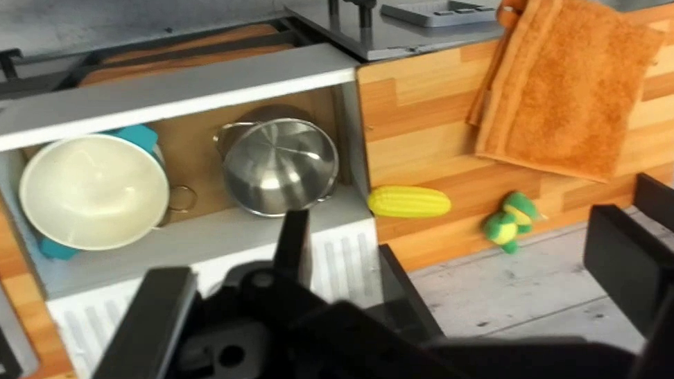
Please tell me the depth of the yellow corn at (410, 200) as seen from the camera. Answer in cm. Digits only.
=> 51.9
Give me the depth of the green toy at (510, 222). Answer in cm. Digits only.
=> 55.7
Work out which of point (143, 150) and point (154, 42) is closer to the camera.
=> point (143, 150)
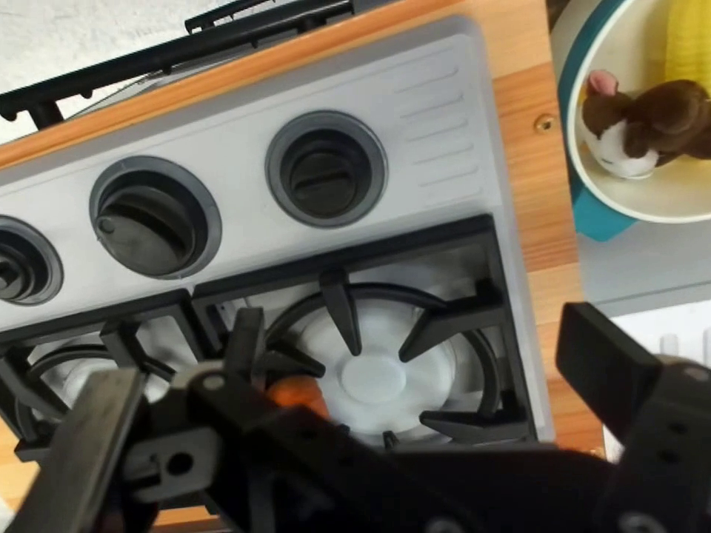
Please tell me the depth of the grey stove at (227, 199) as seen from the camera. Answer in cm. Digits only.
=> 22.7
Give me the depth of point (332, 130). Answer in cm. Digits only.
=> 20.7
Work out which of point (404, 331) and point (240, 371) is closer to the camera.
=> point (240, 371)
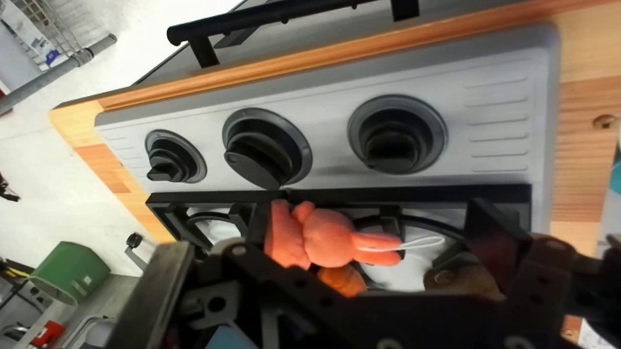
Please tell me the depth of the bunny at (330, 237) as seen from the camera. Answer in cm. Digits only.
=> 20.2
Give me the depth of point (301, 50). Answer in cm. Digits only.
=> 18.6
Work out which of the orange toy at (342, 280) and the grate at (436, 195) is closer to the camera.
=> grate
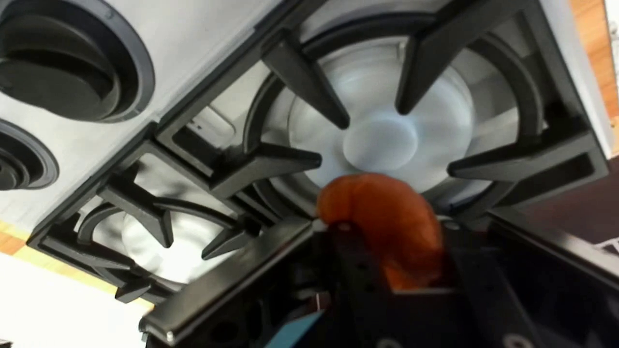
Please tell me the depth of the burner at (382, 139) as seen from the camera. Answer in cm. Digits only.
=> 17.1
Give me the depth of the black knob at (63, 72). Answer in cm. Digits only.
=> 12.6
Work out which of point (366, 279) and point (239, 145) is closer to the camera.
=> point (366, 279)
